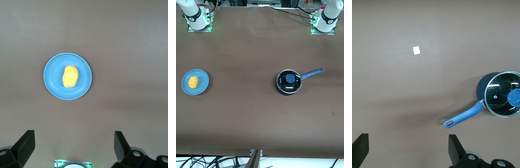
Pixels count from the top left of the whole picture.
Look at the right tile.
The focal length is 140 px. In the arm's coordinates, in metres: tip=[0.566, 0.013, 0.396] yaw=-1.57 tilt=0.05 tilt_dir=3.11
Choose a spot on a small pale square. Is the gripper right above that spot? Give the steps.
Small pale square: pixel (416, 51)
Going straight down, the gripper lands at: (415, 87)
Error right in the picture ≈ 0.007 m
Error up in the picture ≈ 0.147 m
Picture right, in the arm's axes = (cos(yaw), sin(yaw)) = (cos(-1.57), sin(-1.57)) = (0.001, -1.000)
Picture up, in the arm's axes = (-sin(yaw), cos(yaw)) = (1.000, 0.001)
Move = error right * picture right + error up * picture up = 0.007 * (0.001, -1.000) + 0.147 * (1.000, 0.001) = (0.147, -0.007) m
Goal = tip + move = (0.566, 0.013) + (0.147, -0.007) = (0.713, 0.006) m
Distance to move = sqrt(0.147^2 + (-0.007)^2) = 0.147 m
Lined up (within 0.02 m)? 0.147 >= 0.02, so no
